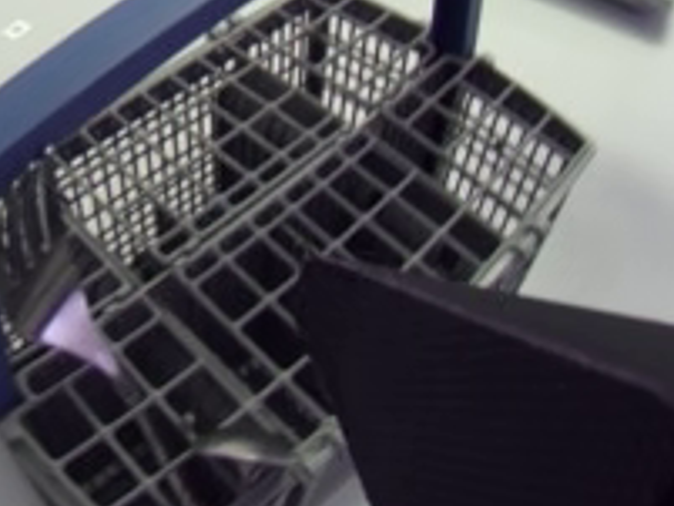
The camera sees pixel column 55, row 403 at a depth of 19.8 centimeters.
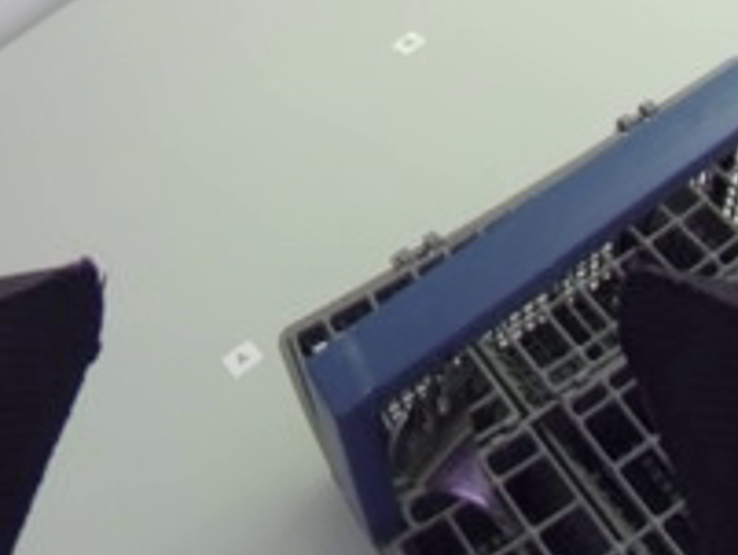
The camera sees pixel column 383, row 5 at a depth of 54.5 centimeters.
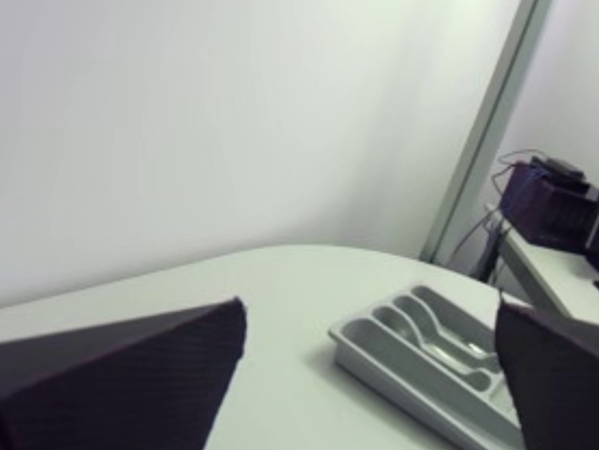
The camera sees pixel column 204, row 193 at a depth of 84.8 centimeters.
